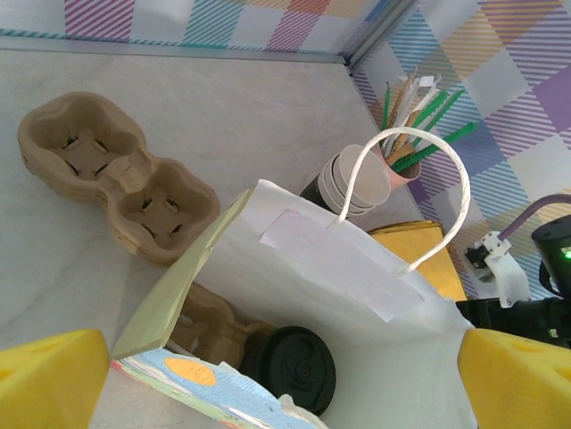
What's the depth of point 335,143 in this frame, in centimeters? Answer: 67.7 centimeters
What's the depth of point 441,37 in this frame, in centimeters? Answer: 69.0 centimeters
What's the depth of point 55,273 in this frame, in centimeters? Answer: 37.5 centimeters
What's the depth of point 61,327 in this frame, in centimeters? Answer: 36.0 centimeters
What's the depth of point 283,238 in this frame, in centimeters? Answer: 26.2 centimeters
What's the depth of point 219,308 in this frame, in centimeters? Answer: 40.1 centimeters
